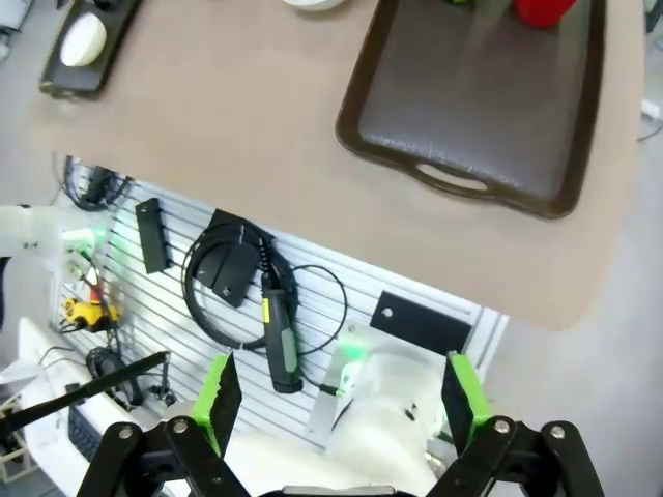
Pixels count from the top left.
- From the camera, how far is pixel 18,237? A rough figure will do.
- 57 cm
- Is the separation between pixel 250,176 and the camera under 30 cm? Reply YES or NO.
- NO
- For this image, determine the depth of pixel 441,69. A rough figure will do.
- 40 cm
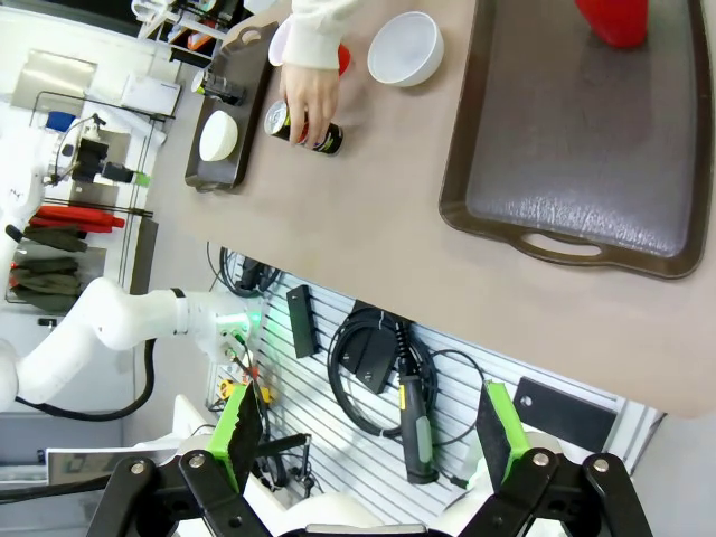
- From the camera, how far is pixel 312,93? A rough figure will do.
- 50 cm
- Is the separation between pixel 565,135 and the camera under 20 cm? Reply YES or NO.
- NO
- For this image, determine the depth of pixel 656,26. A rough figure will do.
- 29 cm
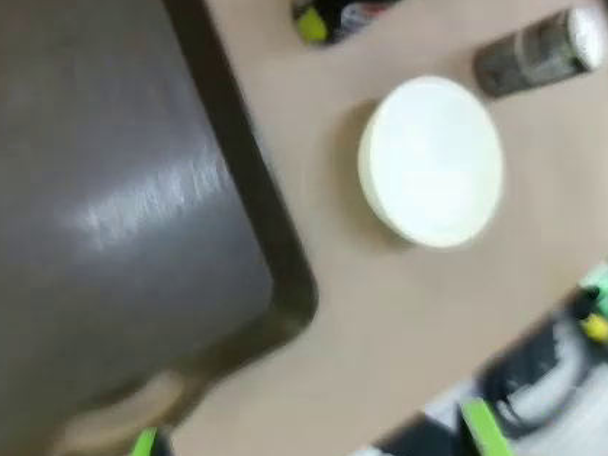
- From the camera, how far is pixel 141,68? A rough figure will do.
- 31 cm
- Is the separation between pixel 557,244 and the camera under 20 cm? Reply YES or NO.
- NO
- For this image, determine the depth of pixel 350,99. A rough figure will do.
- 38 cm
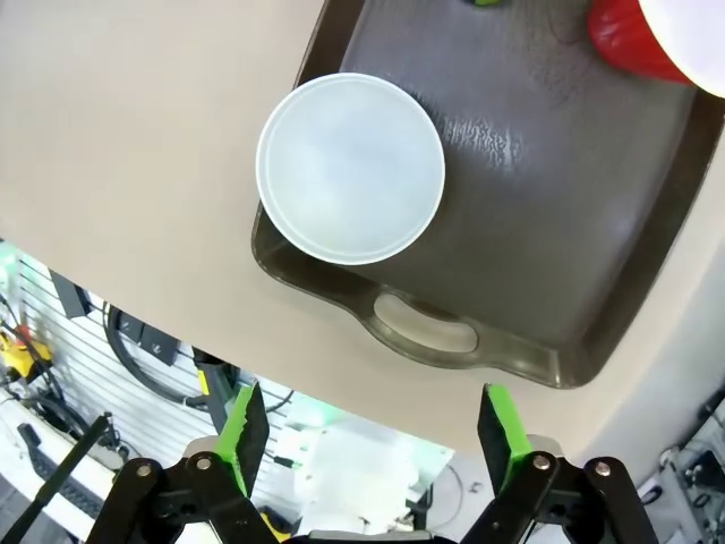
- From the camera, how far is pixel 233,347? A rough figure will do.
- 37 cm
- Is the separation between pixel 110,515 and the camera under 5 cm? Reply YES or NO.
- NO
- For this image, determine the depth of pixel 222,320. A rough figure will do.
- 36 cm
